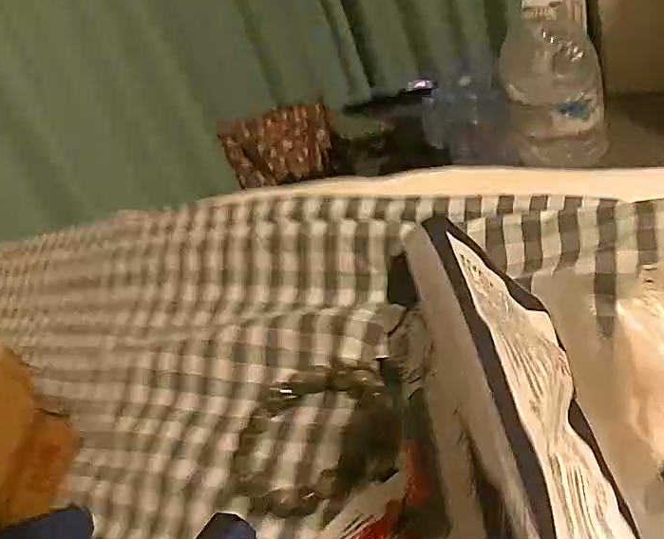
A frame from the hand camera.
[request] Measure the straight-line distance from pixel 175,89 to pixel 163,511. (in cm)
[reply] Around 122.2 cm, point to point.
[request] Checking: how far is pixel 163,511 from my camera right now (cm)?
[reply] Its depth is about 25.8 cm.
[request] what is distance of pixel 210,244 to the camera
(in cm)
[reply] The depth is 37.1 cm.
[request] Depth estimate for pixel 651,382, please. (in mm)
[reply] Around 163 mm.
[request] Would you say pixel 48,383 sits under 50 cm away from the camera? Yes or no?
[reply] yes
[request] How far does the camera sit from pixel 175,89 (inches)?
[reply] Around 51.8 in.
